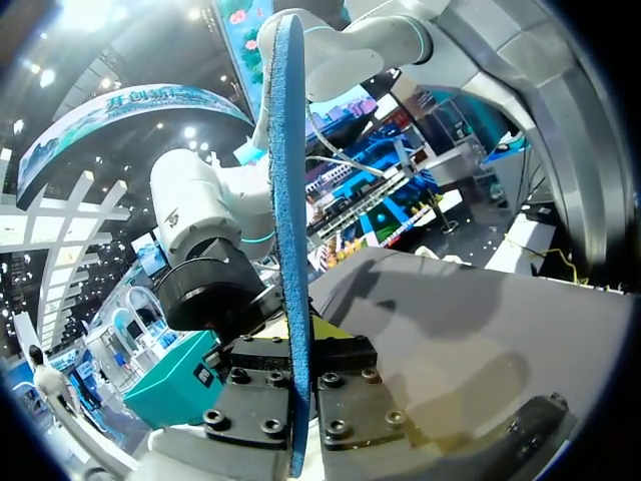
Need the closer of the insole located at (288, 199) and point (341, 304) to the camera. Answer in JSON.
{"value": "insole located at (288, 199)"}

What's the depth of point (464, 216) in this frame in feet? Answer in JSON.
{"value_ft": 6.5}

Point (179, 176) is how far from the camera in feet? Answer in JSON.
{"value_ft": 0.7}

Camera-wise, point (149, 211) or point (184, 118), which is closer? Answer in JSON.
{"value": "point (184, 118)"}

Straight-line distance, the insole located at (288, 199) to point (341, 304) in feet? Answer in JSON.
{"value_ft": 1.7}

